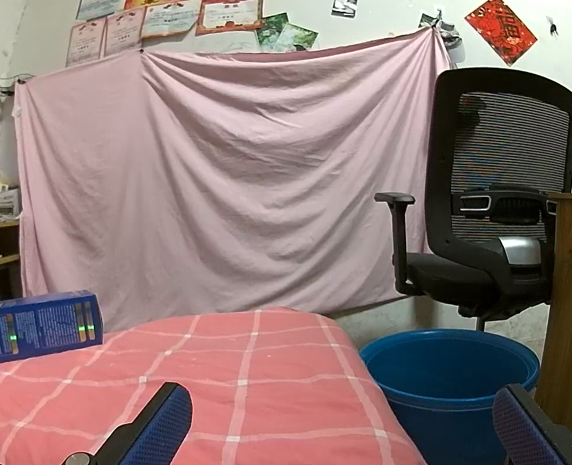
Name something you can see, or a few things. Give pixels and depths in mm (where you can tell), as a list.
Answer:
- blue bucket [450,394]
- office chair [494,219]: 745 mm

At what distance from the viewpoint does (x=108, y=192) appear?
4.360ft

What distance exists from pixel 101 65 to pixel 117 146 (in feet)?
1.343

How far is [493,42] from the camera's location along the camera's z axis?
1.350 m

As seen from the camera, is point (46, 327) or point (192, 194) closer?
point (46, 327)

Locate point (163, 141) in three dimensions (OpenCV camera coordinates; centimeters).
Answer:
(-49.1, -36.9, 134.7)

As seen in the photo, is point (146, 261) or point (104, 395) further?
point (146, 261)

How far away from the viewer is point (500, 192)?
0.729 meters

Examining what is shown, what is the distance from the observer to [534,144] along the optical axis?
717mm

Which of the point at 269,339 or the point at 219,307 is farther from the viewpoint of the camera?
the point at 219,307

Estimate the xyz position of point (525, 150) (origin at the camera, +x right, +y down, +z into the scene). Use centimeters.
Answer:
(57.3, -22.3, 72.7)

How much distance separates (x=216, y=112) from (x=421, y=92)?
822 millimetres

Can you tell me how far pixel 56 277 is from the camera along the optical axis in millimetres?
1271

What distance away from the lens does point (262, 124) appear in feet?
4.439

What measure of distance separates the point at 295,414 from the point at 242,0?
160.2cm

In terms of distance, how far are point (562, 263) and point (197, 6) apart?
164.0cm

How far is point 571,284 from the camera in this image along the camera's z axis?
0.617 m

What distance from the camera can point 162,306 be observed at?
1.368 meters
